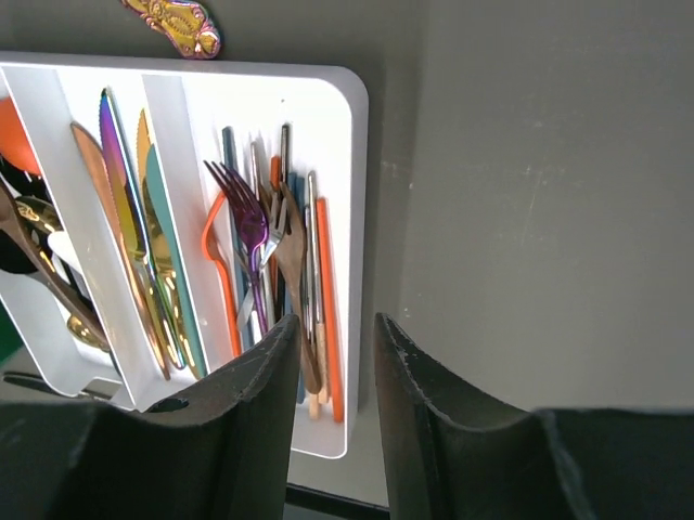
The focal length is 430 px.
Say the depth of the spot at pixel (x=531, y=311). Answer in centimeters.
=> approx. 25.1 centimeters
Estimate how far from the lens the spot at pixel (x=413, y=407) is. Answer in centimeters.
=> approx. 7.3 centimeters
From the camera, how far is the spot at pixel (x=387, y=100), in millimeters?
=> approx. 207 millimeters
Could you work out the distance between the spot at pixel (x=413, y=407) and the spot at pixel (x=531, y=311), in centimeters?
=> approx. 20.3 centimeters
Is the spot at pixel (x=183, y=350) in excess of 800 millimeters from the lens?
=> no
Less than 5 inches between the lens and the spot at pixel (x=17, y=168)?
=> no
